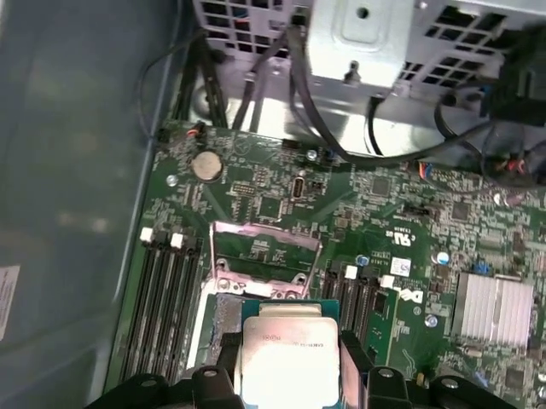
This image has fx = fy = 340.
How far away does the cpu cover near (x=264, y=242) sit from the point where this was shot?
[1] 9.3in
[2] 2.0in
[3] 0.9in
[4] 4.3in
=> 1
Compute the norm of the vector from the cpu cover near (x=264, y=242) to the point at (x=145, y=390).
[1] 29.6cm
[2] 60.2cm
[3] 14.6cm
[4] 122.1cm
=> 3
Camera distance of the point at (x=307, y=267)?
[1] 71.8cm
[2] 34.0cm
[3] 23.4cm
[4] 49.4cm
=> 3
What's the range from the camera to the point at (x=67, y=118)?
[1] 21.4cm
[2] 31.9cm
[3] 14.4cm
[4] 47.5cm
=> 3
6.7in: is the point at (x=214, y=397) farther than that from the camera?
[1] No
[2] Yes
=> 1
